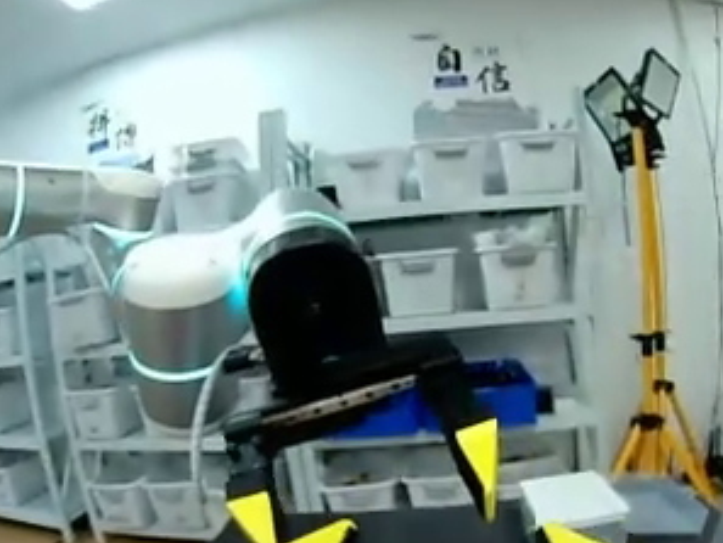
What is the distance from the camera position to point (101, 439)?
81.57 inches

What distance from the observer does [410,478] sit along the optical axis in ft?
6.546

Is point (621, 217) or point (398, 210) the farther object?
point (621, 217)

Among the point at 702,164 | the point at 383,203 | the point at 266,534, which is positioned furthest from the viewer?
the point at 702,164

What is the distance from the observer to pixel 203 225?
6.847 ft

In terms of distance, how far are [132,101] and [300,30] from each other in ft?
3.404

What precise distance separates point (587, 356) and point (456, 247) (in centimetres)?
76.5

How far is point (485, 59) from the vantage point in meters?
2.357

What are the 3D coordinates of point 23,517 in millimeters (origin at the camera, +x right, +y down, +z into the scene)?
(-1993, 1251, 2201)

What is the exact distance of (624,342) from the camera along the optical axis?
7.202ft

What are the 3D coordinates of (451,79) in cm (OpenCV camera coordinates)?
(40.7, -95.3, 238.0)

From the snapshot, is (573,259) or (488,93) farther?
(488,93)

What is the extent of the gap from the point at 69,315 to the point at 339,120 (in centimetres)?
154.6

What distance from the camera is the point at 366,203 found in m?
1.973

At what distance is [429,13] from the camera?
2410 mm

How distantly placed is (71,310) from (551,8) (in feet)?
8.869

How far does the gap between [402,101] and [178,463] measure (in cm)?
204.5

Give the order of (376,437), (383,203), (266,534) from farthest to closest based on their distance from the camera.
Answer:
1. (383,203)
2. (376,437)
3. (266,534)

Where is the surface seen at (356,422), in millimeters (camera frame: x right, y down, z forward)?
(-4, 83, 276)

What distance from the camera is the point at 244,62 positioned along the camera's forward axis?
8.416 ft

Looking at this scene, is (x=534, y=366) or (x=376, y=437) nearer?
(x=376, y=437)

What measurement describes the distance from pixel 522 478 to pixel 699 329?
1.197 m

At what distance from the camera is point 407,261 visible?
73.08 inches
